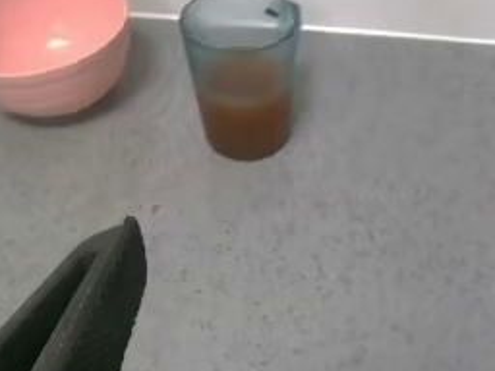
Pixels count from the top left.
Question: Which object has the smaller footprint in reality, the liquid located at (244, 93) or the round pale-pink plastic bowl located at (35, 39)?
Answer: The liquid

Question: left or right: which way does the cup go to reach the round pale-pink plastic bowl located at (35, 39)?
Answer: Left

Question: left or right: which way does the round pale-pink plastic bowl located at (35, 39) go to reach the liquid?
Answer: Right

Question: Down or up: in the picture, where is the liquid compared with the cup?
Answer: Down

